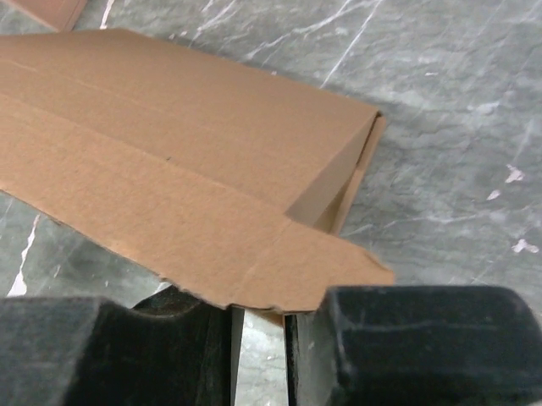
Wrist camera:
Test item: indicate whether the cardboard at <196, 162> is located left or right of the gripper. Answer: The cardboard at <196, 162> lies to the gripper's left.
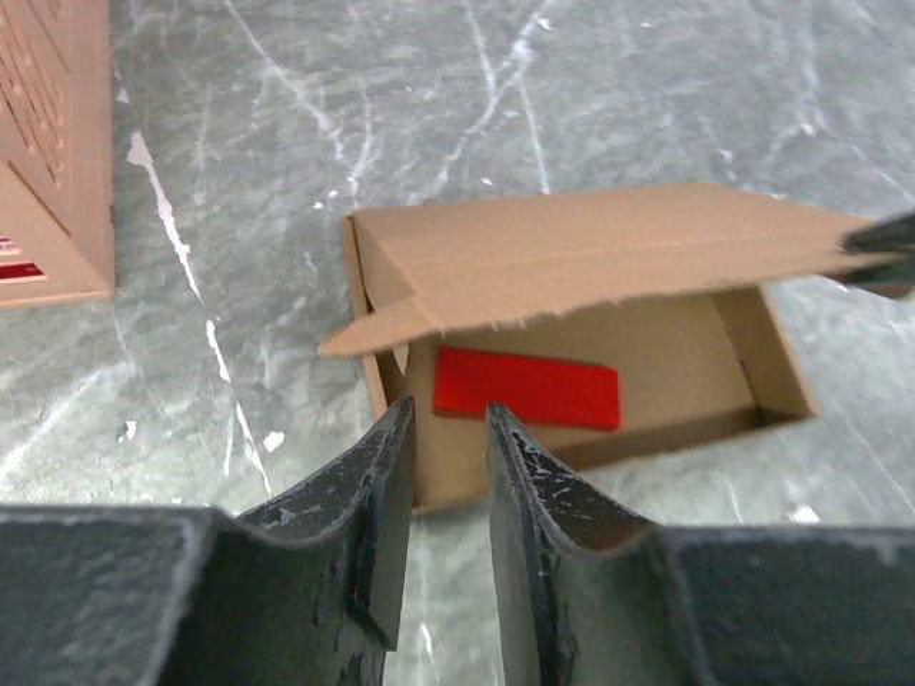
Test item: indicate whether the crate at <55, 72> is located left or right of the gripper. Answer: The crate lies to the gripper's left.
